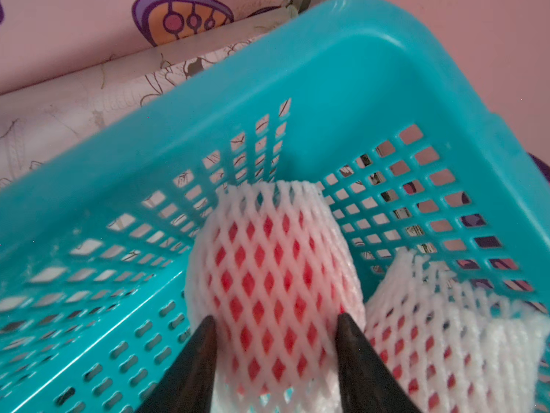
### Where does the teal perforated plastic basket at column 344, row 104 sit, left or right, with respect to the gripper?
Right

### How much further along its pointing direction must the tool tip go to reach the level of the teal perforated plastic basket? In centimeters, please.
About 4.5 centimetres

